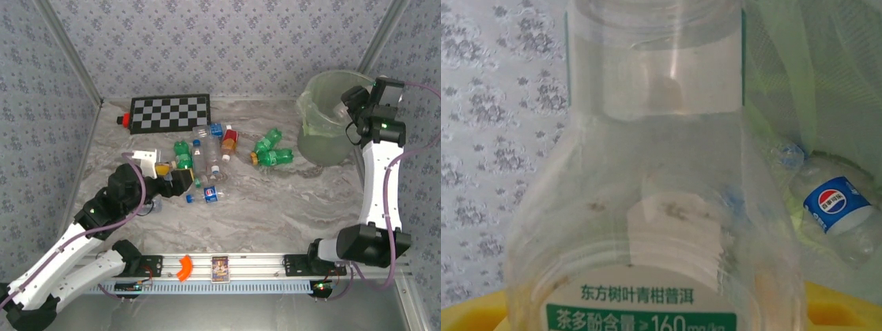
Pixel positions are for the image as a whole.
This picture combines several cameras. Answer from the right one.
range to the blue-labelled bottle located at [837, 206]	334 mm
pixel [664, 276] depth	50 mm
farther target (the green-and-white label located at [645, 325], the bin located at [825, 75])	The bin
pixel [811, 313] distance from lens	71 mm
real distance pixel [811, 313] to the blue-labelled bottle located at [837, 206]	305 mm
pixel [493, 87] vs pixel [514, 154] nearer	Pixel [493, 87]
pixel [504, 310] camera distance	69 mm
